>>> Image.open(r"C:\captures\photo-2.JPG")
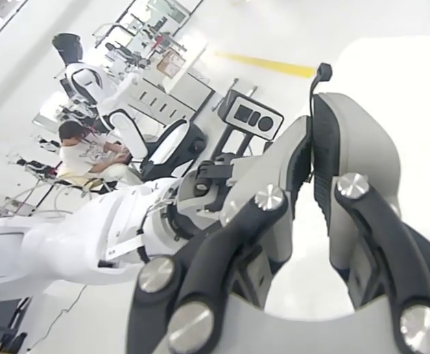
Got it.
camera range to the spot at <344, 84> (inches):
24
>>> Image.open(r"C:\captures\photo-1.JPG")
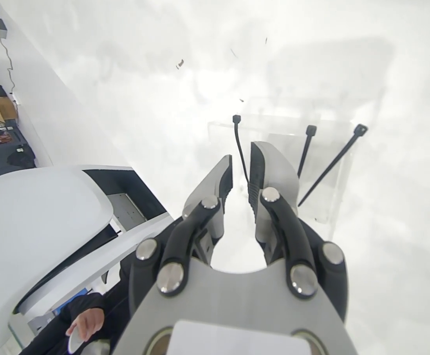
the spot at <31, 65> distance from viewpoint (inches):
88
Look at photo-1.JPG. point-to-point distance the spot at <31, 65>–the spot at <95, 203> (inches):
120
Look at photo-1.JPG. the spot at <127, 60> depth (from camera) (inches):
8
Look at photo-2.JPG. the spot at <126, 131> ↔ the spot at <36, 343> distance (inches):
95
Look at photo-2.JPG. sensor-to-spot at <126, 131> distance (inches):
123
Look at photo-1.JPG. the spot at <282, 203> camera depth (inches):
3
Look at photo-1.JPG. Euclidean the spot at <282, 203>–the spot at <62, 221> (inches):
14
